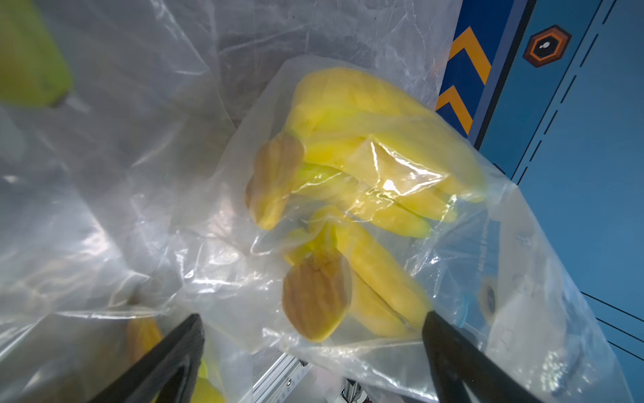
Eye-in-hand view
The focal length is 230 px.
Camera distance of the spot at pixel x=550, y=46?
(a) 320 mm
(b) 557 mm
-> a
Camera distance of the spot at pixel x=141, y=322?
(a) 91 mm
(b) 132 mm
-> b
Camera distance of the spot at pixel x=206, y=157?
(a) 136 mm
(b) 77 mm
(c) 43 mm
-> a
Camera distance of the spot at pixel x=502, y=32?
(a) 226 mm
(b) 348 mm
-> b
Camera distance of the spot at pixel x=355, y=59?
(a) 653 mm
(b) 1181 mm
(c) 362 mm
(d) 200 mm
-> d
Camera distance of the spot at pixel x=477, y=58?
(a) 380 mm
(b) 624 mm
-> a
Give me the depth of the spot at pixel x=101, y=251.
(a) 197 mm
(b) 115 mm
-> b
Distance between the spot at pixel x=206, y=157 and the spot at pixel x=101, y=251 please
(a) 68 mm
(b) 102 mm
(c) 228 mm
(d) 152 mm
-> a
